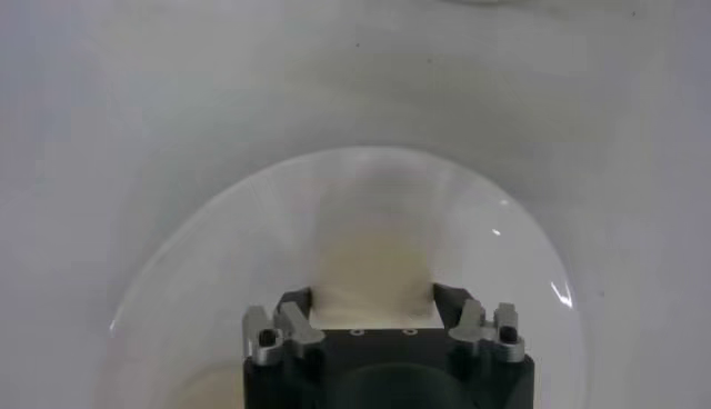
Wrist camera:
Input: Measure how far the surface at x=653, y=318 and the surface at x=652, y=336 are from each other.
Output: 1.5 centimeters.
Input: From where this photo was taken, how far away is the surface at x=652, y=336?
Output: 30.2 centimeters.
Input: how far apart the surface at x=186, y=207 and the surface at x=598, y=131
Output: 30.2 centimeters.
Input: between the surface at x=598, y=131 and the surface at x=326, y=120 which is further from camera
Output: The surface at x=598, y=131.
